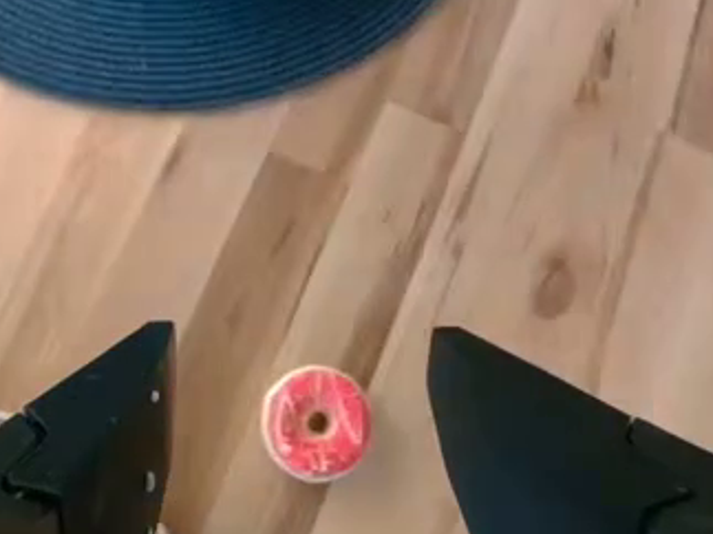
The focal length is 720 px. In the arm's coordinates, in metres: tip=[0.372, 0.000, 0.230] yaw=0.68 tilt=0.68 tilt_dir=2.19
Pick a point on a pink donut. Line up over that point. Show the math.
Pink donut: at (316, 424)
Going straight down, the gripper lands at: (256, 444)
Gap right in the image ≈ 0.027 m
Gap up in the image ≈ 0.008 m
Image right, in the arm's axes = (cos(yaw), sin(yaw)) = (cos(0.68), sin(0.68)) = (0.778, 0.629)
Image up, in the arm's axes = (-sin(yaw), cos(yaw)) = (-0.629, 0.778)
Move = gap right · image right + gap up · image up = 0.027 · (0.778, 0.629) + 0.008 · (-0.629, 0.778) = (0.016, 0.023) m
Target = tip + move = (0.372, 0.000) + (0.016, 0.023) = (0.388, 0.023) m
Distance to move = √(0.016² + 0.023²) = 0.028 m
Already lined up (within 0.02 m)? 0.028 ≥ 0.02, so no
